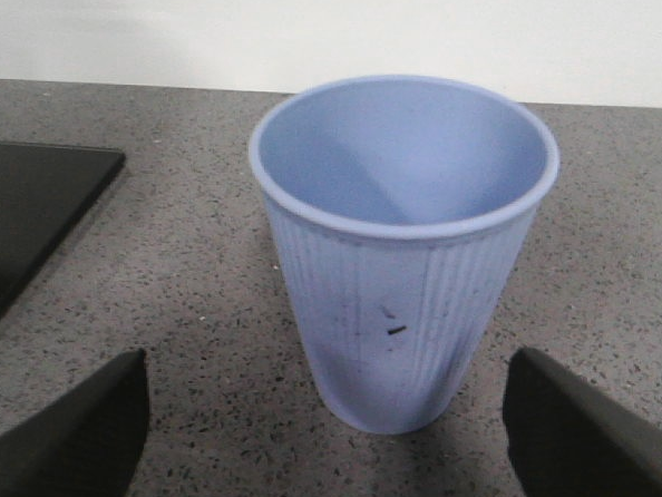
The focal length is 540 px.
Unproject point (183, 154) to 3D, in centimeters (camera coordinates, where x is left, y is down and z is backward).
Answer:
(9.6, -6.1, -35.5)

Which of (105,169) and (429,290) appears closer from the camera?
(429,290)

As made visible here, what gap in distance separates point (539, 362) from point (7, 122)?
411 millimetres

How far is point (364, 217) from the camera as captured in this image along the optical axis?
189mm

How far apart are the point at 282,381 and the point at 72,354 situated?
0.091m

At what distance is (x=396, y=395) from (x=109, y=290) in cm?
15.5

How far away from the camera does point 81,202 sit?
304 millimetres

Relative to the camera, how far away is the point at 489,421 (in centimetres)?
20.4

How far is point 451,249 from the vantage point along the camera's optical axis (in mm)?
126

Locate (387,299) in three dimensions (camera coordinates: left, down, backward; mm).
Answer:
(-14, 13, -139)

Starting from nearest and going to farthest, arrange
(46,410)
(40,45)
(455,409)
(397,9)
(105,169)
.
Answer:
(46,410), (455,409), (105,169), (397,9), (40,45)

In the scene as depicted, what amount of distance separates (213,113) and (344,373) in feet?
0.893

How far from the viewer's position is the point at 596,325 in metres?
0.238

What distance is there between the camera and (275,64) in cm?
39.8

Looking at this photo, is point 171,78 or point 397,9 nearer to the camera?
point 397,9

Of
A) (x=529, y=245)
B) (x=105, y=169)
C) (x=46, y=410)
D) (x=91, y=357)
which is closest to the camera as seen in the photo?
(x=46, y=410)

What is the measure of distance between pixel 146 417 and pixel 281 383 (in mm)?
120

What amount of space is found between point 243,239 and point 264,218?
2.0 cm

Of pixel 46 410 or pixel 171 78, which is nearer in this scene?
pixel 46 410

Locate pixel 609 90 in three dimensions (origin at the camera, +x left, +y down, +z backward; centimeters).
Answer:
(-19.2, -10.9, -37.7)

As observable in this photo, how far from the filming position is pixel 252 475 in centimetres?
19.1

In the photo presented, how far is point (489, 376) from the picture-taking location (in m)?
0.219

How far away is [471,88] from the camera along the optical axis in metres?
0.173
